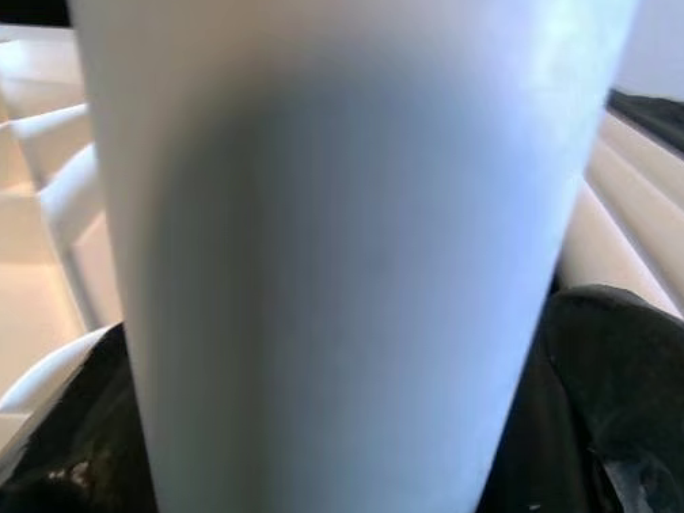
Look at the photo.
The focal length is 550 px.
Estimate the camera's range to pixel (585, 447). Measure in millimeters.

62

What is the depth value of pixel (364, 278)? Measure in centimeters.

4.9

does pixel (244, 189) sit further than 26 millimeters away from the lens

yes

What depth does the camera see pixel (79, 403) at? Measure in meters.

0.062

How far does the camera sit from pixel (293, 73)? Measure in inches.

1.7

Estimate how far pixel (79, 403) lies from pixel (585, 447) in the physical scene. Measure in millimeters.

58

